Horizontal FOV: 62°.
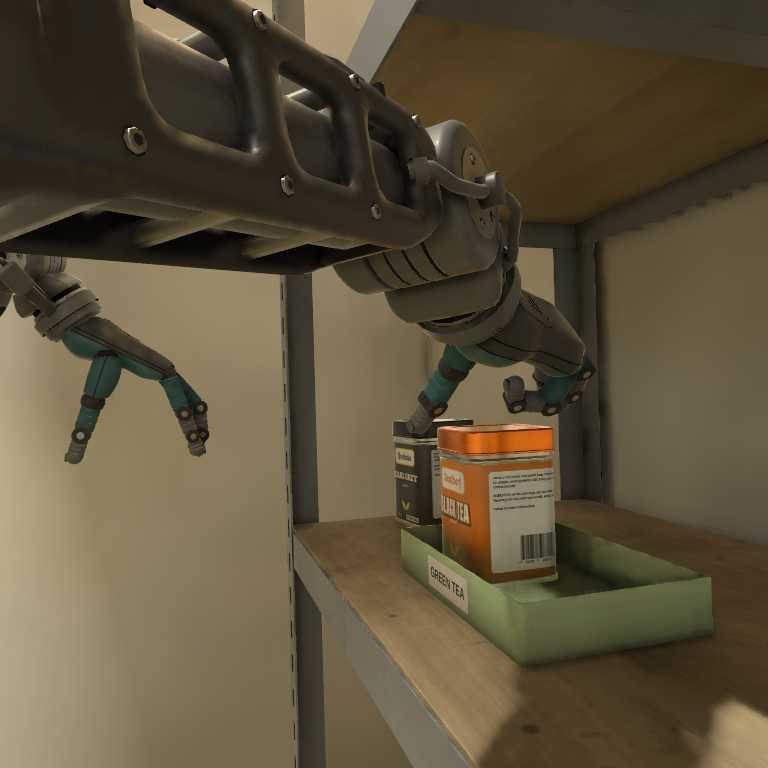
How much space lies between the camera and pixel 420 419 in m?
0.47

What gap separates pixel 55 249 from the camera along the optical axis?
0.17 m

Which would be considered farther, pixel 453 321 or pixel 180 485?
pixel 180 485

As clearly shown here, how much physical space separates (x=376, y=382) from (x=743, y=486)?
864mm

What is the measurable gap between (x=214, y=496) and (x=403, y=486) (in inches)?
27.09

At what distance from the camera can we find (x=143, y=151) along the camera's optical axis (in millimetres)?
123

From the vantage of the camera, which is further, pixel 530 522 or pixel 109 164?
pixel 530 522

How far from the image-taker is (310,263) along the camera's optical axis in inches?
10.72

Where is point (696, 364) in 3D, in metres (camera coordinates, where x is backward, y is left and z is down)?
(-0.671, -0.330, -0.021)

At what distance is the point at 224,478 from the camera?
4.254 ft

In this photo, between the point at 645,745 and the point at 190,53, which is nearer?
the point at 190,53

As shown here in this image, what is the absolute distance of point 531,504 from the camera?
1.568 ft

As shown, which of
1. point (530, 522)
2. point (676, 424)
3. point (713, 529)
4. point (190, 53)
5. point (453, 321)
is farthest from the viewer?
point (676, 424)

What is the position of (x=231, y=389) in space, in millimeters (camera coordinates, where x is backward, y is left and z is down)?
(-1304, 313, 11)

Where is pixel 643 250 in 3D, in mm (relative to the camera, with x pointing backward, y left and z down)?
(-745, -304, -157)

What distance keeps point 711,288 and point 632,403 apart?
0.17 meters

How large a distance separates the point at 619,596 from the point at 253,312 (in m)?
1.07

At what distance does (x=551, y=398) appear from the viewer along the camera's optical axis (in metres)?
0.45

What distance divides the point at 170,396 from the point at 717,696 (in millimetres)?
533

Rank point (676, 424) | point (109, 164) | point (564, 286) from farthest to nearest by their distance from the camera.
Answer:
point (564, 286), point (676, 424), point (109, 164)

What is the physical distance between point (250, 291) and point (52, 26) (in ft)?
4.05

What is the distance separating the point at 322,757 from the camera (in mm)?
740

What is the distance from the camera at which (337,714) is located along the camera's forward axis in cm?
135.7
